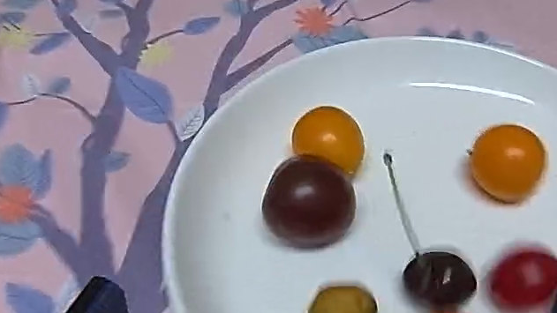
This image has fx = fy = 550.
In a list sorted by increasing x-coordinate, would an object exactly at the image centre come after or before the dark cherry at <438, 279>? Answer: Before
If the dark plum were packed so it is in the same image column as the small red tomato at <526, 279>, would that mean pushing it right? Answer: Yes
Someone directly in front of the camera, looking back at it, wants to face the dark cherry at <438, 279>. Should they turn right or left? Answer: Left
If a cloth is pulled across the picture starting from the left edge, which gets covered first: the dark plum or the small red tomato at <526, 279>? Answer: The dark plum
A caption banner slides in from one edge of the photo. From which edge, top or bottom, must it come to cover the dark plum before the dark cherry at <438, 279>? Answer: Top
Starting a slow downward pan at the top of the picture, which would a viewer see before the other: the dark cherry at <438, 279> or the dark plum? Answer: The dark plum
